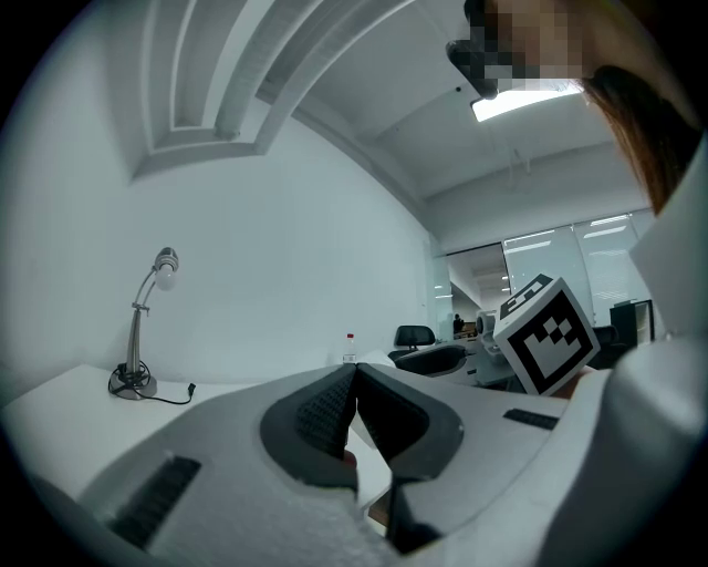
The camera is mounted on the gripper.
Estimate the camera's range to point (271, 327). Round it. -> approx. 67 centimeters
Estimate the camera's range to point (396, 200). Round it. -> approx. 172 centimeters
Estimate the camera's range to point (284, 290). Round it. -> approx. 74 centimeters
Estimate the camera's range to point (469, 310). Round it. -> approx. 354 centimeters
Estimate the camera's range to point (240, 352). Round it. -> approx. 56 centimeters
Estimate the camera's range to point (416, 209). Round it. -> approx. 254 centimeters
